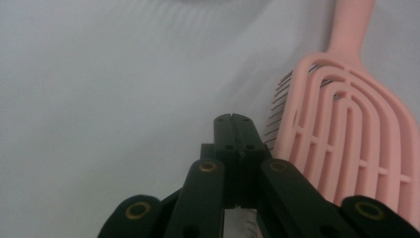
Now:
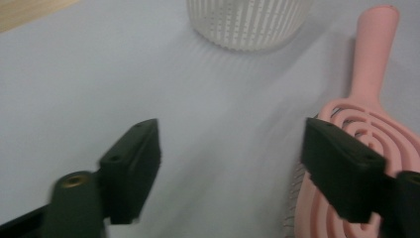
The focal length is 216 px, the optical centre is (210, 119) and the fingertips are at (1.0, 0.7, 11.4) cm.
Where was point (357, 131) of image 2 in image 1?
[335, 93]
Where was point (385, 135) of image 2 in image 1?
[365, 97]
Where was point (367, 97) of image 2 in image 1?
[348, 52]
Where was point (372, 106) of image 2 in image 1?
[353, 63]
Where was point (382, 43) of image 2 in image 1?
out of view
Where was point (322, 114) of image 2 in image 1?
[297, 71]
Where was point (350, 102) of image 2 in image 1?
[329, 57]
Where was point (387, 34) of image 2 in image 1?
out of view
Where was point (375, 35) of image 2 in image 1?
out of view
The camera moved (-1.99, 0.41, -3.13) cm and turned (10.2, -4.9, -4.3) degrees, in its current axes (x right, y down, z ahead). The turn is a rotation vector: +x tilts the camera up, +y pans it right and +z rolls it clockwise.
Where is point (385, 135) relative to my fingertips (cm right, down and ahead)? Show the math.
Match in image 1: (365, 97)
Lens distortion: small
With the camera's turn undone = (365, 97) rotated by (-10.2, 4.9, 4.3) degrees = (395, 149)
Shift in y = 149 - 135 = 14 px
Pixels from centre = 149 - 119 = 30 px
Depth = (focal length * move down - pixels from centre * move ahead) / shift = (216 * 0.41 - 30 * (-3.13)) / 14 = (88.56 - (-93.9)) / 14 = 182.46 / 14 = 13.0 cm
Right of the camera ~ 10.7 cm
Down from the camera ~ 1.0 cm
From the fingertips = (right, down, depth) - fingertips = (10.7, 1.0, 13.0) - (1.0, 0.7, 11.4) = (9.7, 0.3, 1.6) cm
Between the fingers? no
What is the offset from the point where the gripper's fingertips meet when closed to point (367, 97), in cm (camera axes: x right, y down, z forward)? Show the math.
Match in image 1: (348, 52)
Lens distortion: small
With the camera's turn undone = (348, 52) rotated by (-10.2, 4.9, 4.3) degrees = (373, 101)
Shift in x = 373 - 367 = 6 px, too small to triangulate
Depth by eye ~ 15.5 cm
Right of the camera = (x - centre x) * depth / focal length = (367 - 210) * 15.5 / 216 = 11.3 cm
Down from the camera = (y - centre y) * depth / focal length = (97 - 119) * 15.5 / 216 = -1.6 cm
From the fingertips = (right, down, depth) - fingertips = (11.3, -1.6, 15.5) - (1.0, 0.7, 11.4) = (10.3, -2.3, 4.1) cm
Between the fingers? no
